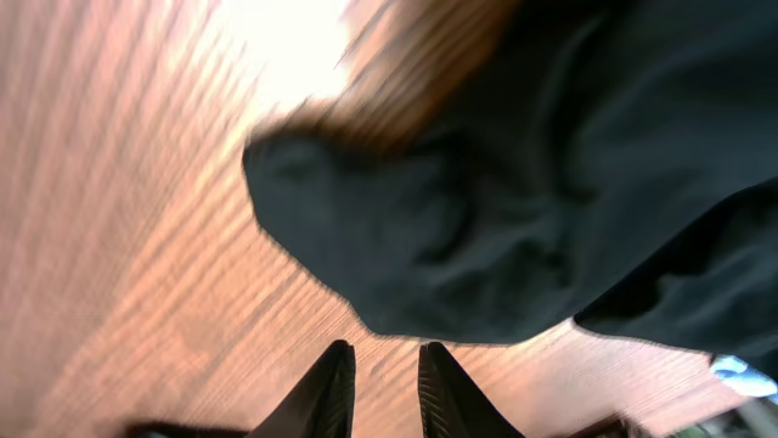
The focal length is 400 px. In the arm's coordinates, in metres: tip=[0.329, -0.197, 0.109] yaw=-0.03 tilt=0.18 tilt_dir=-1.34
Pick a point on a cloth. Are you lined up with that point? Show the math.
Cloth: at (574, 201)
Going straight down, the gripper lands at: (376, 169)
Offset right in the picture ~ 0.080 m
Offset up in the picture ~ -0.003 m
Picture right, in the arm's axes = (cos(yaw), sin(yaw)) = (cos(-0.03), sin(-0.03)) = (1.000, -0.030)
Picture up, in the arm's axes = (-sin(yaw), cos(yaw)) = (0.030, 1.000)
Move = offset right * picture right + offset up * picture up = 0.080 * (1.000, -0.030) + (-0.003) * (0.030, 1.000) = (0.080, -0.005) m
Target = tip + move = (0.329, -0.197) + (0.080, -0.005) = (0.409, -0.202) m
Length of the move = sqrt(0.080**2 + (-0.005)**2) = 0.080 m
Lined up (within 0.02 m)? 0.080 >= 0.02, so no
